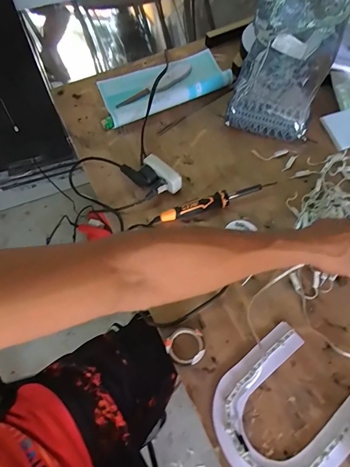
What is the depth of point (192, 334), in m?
0.477
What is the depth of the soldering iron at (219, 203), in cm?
59.6
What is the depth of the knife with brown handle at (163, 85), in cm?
75.0
